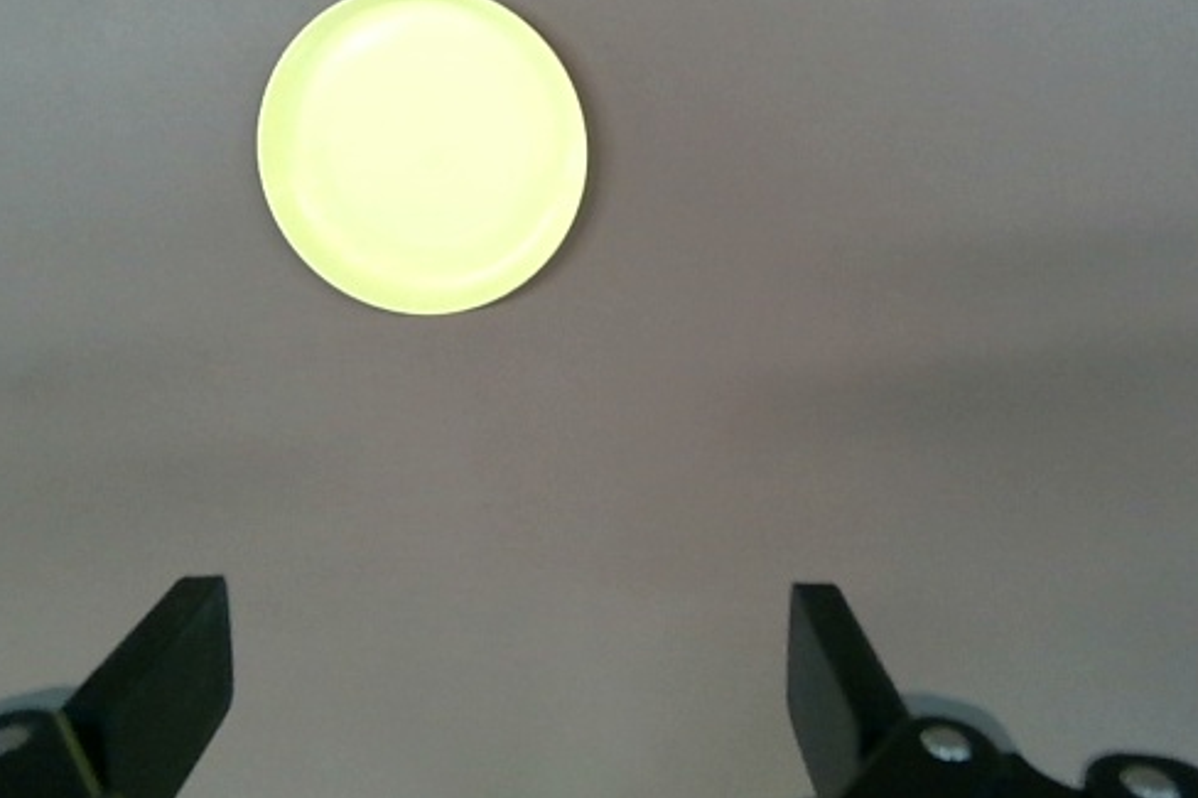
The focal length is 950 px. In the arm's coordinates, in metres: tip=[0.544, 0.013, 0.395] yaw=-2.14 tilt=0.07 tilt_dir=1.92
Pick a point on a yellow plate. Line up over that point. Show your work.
Yellow plate: at (421, 146)
Going straight down, the gripper lands at: (587, 246)
Gap right in the image ~ -0.094 m
Gap up in the image ~ 0.060 m
Image right, in the arm's axes = (cos(yaw), sin(yaw)) = (cos(-2.14), sin(-2.14)) = (-0.539, -0.842)
Image up, in the arm's axes = (-sin(yaw), cos(yaw)) = (0.842, -0.539)
Move = gap right * image right + gap up * image up = -0.094 * (-0.539, -0.842) + 0.060 * (0.842, -0.539) = (0.101, 0.047) m
New position = tip + move = (0.544, 0.013) + (0.101, 0.047) = (0.645, 0.060) m
Distance to move = sqrt(0.101**2 + 0.047**2) = 0.111 m
Lined up to begin with (within 0.02 m)? 0.111 >= 0.02, so no
